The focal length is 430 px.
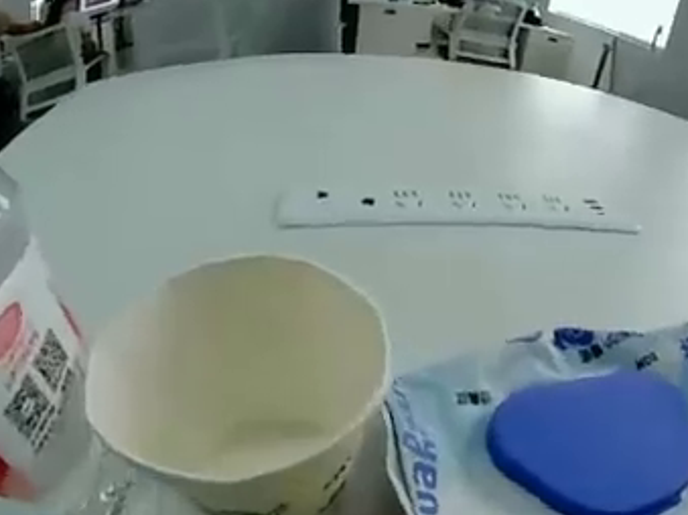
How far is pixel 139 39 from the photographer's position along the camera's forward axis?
2.423 feet

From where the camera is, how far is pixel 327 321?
0.384 feet

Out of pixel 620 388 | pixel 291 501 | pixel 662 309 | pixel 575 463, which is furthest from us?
pixel 662 309

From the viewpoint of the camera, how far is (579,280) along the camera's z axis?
0.798 ft

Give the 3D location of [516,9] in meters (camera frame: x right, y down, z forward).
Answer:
(1.104, -1.860, 2.551)

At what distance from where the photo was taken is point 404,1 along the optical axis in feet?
8.56

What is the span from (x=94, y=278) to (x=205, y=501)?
0.21 m

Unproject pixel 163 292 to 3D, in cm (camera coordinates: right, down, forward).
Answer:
(-5.0, 0.8, 11.1)

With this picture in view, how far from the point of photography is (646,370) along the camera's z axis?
0.17m

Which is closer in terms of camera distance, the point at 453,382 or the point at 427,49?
the point at 453,382

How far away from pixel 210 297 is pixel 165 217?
0.20m

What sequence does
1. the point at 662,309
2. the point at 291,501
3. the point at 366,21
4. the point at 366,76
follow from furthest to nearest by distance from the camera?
the point at 366,21
the point at 366,76
the point at 662,309
the point at 291,501

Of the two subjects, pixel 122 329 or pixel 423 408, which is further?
pixel 423 408

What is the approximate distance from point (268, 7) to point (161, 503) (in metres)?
0.90

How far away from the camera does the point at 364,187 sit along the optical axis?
1.049 feet

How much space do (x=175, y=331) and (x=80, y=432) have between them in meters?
0.04

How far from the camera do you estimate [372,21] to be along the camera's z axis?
2.59 meters

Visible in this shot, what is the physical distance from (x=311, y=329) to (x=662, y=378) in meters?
0.18

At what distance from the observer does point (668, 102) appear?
3.381 ft

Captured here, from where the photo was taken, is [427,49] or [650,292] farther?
[427,49]

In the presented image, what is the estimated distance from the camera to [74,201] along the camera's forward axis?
31.8cm

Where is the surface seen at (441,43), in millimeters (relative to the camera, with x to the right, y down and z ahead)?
(619, -1583, 2800)

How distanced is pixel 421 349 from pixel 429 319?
0.83 inches
